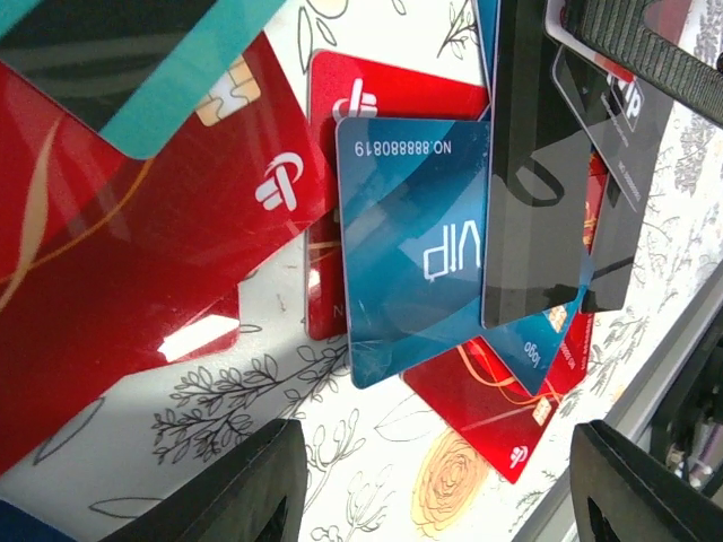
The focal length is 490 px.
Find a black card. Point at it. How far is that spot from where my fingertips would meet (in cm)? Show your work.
Where the fingertips would meet: at (439, 446), depth ~ 9.5 cm
Black card: at (539, 140), depth ~ 13.5 cm
Ahead = object depth - fingertip depth = 13.5 - 9.5 = 4.0 cm
Right of the fingertips ~ 2.8 cm
Down from the fingertips ~ -7.0 cm
Distance = sqrt(ahead**2 + right**2 + down**2) = sqrt(4.0**2 + 2.8**2 + (-7.0)**2) = 8.5 cm
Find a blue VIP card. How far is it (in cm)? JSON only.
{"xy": [3, 518], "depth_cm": 6.4}
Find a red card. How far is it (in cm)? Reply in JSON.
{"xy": [359, 87], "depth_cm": 9.1}
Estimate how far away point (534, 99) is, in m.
0.129
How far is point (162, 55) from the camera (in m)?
0.065
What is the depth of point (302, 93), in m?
0.083
